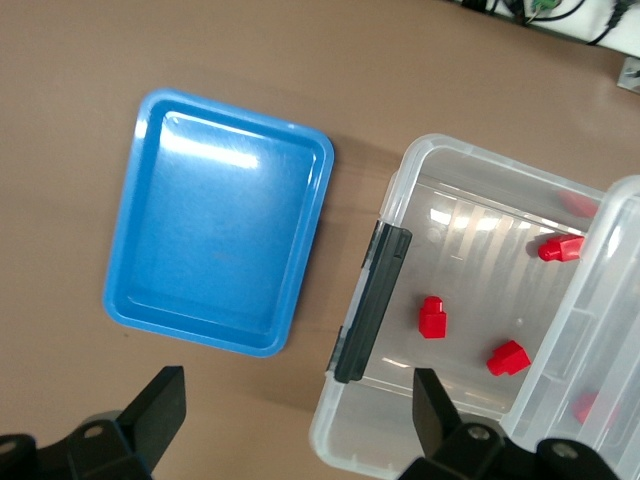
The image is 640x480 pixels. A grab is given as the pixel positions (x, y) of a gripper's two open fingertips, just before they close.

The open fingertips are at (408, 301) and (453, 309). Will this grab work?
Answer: Yes

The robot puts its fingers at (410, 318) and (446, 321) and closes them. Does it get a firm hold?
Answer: Yes

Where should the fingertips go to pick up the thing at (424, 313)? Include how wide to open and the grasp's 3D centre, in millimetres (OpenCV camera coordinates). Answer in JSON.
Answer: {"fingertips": [[404, 310], [454, 318]], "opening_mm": 79, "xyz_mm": [160, 106, 584]}

